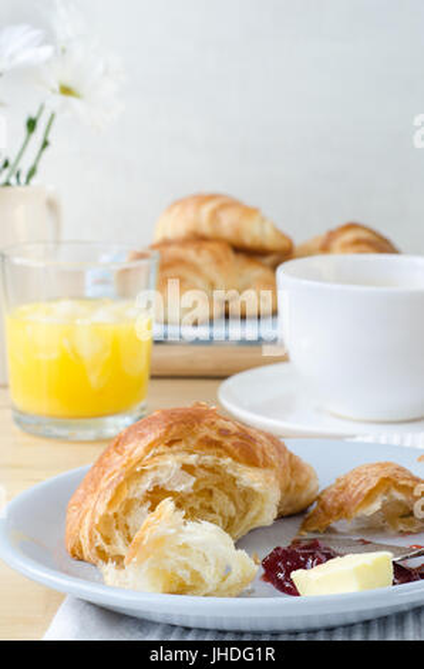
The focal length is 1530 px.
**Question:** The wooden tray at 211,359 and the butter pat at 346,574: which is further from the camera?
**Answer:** wooden tray

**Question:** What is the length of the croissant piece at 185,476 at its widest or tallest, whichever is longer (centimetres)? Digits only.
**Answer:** 10.2

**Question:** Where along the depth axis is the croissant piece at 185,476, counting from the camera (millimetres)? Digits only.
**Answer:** 648

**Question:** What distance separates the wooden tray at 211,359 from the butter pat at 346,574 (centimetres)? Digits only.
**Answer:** 41.1

